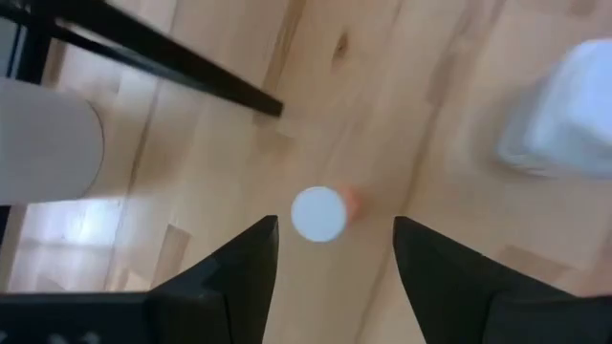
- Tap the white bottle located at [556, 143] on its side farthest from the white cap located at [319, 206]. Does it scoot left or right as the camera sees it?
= left
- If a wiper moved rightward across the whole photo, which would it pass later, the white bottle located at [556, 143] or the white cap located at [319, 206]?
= the white bottle
